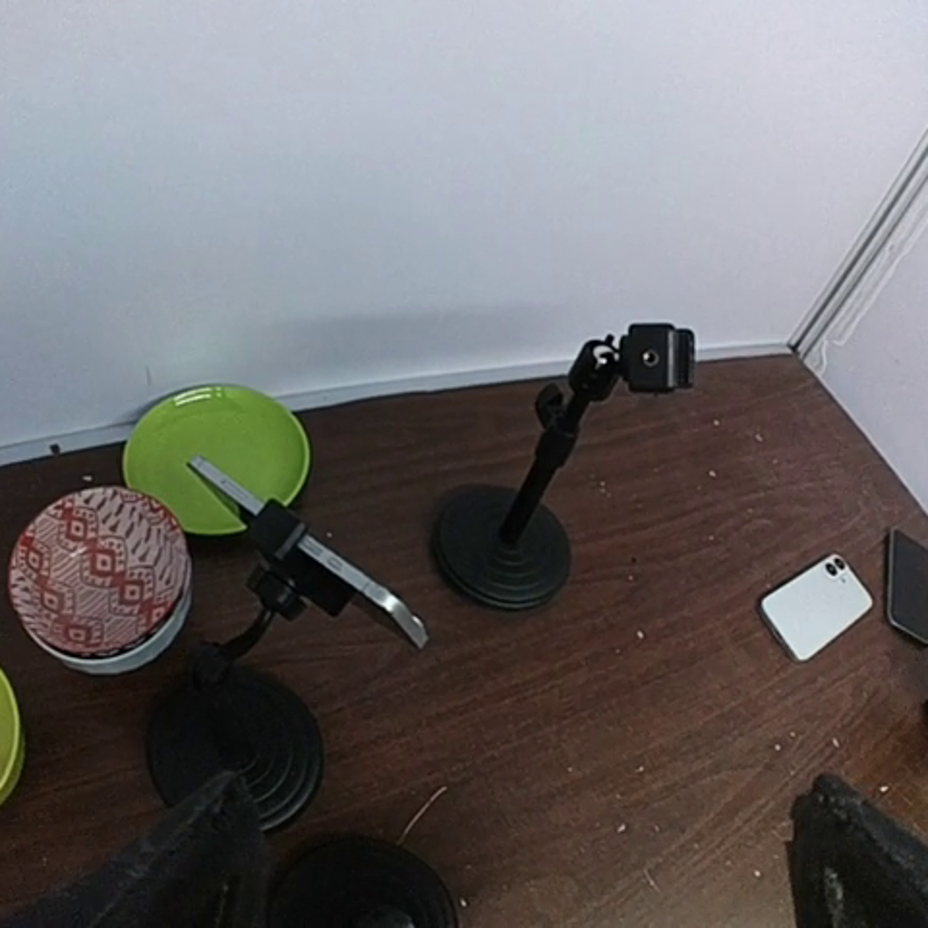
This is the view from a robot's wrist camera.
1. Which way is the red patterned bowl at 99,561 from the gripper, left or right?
left
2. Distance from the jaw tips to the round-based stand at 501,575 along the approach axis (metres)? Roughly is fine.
~0.35 meters
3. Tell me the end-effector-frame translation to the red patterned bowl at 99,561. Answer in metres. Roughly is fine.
0.29 meters left; 0.11 meters down; 0.25 meters forward
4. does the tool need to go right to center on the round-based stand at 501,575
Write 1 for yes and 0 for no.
0
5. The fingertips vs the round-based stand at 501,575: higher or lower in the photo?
lower
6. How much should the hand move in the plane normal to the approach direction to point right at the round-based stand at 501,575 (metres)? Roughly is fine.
0.02 meters left; 0.18 meters down
